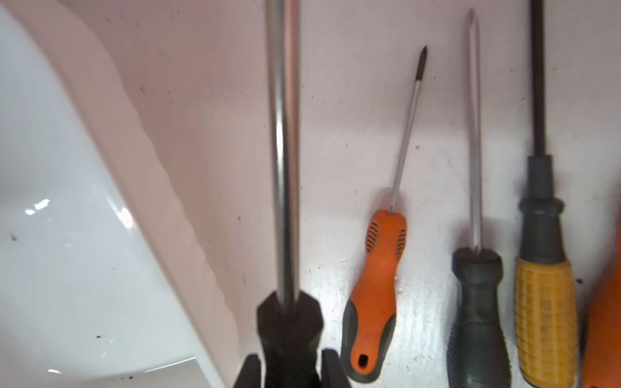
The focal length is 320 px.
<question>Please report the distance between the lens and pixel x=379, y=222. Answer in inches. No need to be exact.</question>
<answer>6 inches</answer>
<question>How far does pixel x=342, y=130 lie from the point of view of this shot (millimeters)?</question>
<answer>168 millimeters</answer>
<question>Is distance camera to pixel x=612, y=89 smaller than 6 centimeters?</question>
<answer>no</answer>
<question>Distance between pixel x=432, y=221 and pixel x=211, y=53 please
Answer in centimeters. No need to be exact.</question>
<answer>15 centimeters</answer>
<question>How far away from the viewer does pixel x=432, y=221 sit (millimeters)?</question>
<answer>167 millimeters</answer>
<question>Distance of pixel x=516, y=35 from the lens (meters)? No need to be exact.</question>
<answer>0.14 meters</answer>
